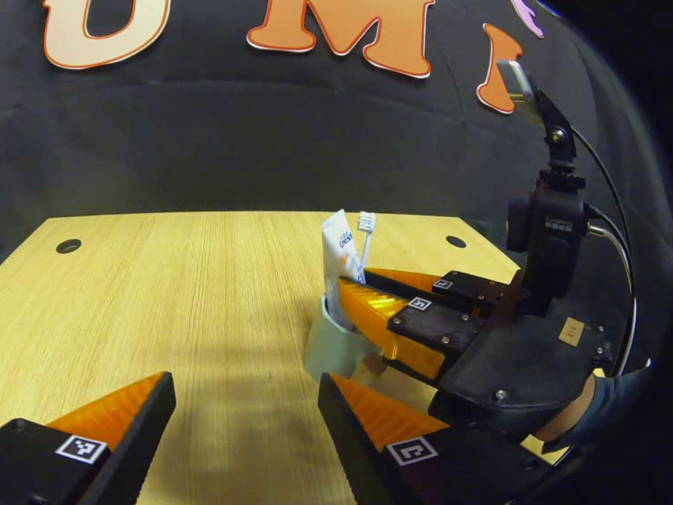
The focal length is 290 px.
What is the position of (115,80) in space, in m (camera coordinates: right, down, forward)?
(-0.373, -0.383, 0.325)

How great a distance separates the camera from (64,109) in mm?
303

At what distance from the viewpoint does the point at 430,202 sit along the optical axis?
2.434ft

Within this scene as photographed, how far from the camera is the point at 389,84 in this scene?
1.688 ft

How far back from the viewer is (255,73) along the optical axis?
0.424 metres

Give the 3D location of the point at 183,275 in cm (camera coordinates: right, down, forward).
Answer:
(-23.8, 4.3, 40.3)

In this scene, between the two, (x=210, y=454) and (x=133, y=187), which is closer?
(x=210, y=454)

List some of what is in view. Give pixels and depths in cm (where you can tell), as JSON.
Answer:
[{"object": "wooden desktop", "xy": [177, 304], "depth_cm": 34.9}, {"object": "pale cup", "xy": [326, 345], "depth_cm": 27.0}, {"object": "toothpaste tube", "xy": [341, 255]}]

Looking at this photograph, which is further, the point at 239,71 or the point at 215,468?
the point at 239,71

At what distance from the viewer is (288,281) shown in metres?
0.448

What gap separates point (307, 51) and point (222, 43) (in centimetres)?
15.8

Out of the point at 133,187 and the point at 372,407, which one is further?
the point at 133,187

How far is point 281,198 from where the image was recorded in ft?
1.996

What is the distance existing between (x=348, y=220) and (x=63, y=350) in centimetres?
61.3

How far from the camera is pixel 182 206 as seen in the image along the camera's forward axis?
546 millimetres

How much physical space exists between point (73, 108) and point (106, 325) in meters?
0.490

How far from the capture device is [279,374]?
0.294 metres

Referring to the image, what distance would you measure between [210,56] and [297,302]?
51.5 centimetres
